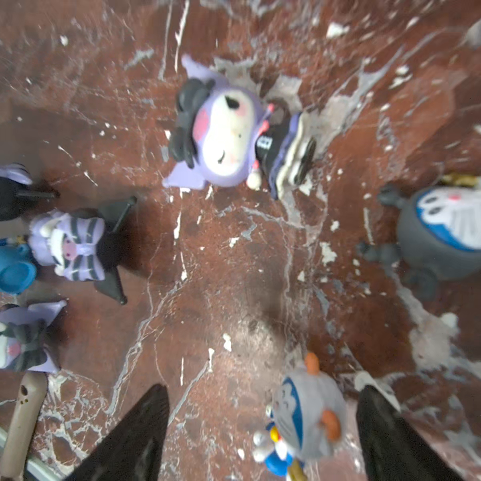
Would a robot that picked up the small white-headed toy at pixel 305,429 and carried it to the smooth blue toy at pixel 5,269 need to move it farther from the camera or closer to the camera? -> farther
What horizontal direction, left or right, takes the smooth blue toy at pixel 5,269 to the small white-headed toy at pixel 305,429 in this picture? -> right
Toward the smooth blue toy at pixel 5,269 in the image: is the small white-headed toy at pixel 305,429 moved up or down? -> up
